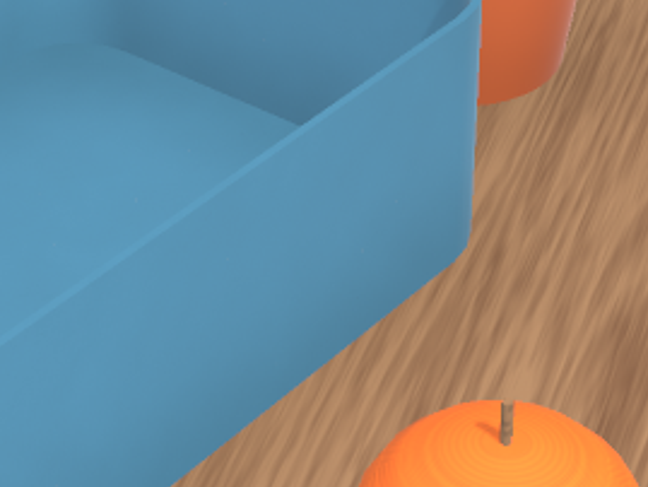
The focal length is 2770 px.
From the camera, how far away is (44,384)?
1.890ft

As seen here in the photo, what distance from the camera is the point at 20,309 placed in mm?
681

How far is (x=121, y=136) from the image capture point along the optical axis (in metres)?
0.745

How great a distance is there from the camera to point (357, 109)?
63.9 cm

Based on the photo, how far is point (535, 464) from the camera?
55.3 centimetres

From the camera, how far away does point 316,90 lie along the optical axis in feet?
2.426
